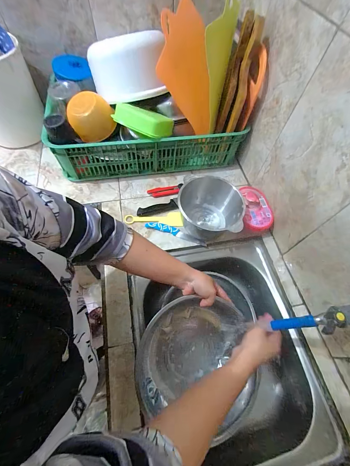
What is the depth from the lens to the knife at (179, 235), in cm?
59.5
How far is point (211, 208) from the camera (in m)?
0.530
